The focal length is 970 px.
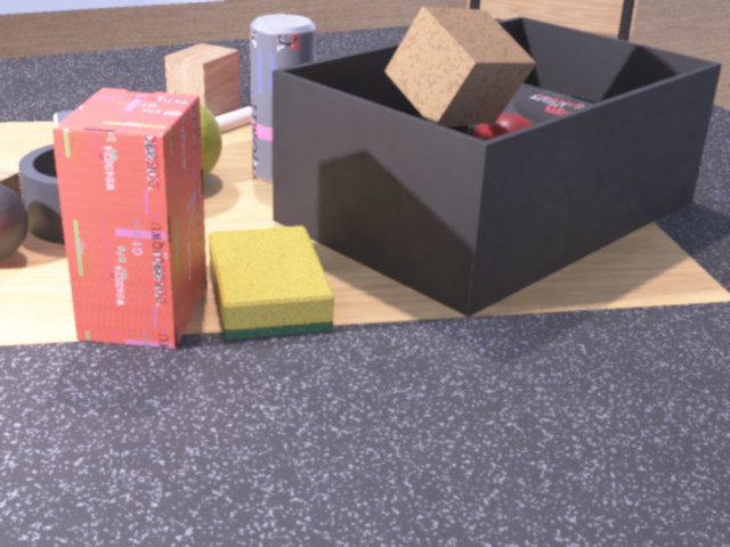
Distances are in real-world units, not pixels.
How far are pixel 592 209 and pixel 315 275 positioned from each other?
0.22 meters

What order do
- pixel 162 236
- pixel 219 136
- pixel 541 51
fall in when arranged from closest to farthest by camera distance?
pixel 162 236 < pixel 219 136 < pixel 541 51

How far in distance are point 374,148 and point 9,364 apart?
0.882 ft

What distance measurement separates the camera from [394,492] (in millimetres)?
480

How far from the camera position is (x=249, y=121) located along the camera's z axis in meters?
0.96

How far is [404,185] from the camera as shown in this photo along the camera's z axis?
2.109 ft

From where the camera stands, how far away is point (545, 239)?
67.3 centimetres

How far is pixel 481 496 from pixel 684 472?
11.1 centimetres

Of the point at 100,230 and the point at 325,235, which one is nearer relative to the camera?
the point at 100,230

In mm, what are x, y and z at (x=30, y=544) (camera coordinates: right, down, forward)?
(-152, 123, 439)

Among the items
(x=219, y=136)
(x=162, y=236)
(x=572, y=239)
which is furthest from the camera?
(x=219, y=136)

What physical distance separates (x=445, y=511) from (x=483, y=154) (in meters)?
0.22

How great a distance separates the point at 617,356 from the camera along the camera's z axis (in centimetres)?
60.2

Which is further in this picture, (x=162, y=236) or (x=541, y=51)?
(x=541, y=51)

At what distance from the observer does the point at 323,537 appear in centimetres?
45.1

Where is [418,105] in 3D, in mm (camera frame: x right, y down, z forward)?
(38, -120, 692)

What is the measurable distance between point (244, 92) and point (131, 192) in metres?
0.53

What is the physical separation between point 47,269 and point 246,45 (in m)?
0.63

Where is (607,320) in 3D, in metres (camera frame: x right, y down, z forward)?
(0.161, 0.031, 0.641)

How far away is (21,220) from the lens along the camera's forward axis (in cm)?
66.4

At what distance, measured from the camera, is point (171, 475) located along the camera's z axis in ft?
1.59

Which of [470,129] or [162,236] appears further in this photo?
[470,129]

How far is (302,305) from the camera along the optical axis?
601mm
